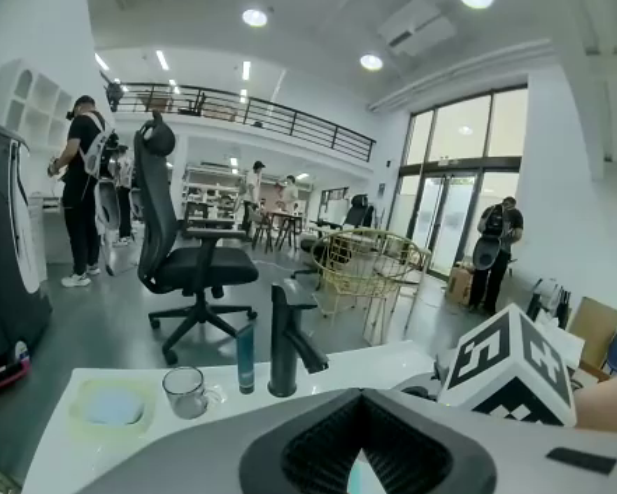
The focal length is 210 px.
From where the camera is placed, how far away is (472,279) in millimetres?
2462

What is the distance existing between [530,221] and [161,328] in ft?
14.14

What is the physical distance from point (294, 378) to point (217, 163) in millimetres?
6409

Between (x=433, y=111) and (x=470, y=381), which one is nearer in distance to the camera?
(x=470, y=381)

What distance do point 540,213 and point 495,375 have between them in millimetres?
3759

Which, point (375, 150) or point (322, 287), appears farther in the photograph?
point (375, 150)

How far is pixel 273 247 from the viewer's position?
4.05 metres

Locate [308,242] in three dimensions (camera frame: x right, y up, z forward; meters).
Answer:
(-0.002, 0.049, 2.436)

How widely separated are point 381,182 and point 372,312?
472.7 cm

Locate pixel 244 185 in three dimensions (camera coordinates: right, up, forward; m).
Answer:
(-1.298, 1.244, 4.340)

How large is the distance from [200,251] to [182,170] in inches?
193.40

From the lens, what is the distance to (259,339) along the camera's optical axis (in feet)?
3.81

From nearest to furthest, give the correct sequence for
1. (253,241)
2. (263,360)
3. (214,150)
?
(263,360) → (253,241) → (214,150)

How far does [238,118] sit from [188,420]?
245.81 inches

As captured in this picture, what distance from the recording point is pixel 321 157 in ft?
18.33

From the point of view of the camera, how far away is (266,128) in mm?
5127

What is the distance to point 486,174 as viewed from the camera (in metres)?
3.17

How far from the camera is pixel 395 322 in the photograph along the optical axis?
171.6 cm

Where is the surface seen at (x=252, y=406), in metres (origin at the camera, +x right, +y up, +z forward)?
(-0.089, -0.216, 0.246)

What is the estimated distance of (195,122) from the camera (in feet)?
14.74

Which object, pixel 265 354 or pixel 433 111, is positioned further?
pixel 433 111

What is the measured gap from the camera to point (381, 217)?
548.6cm

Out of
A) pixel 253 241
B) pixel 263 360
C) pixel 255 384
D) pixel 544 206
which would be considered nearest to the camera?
pixel 255 384
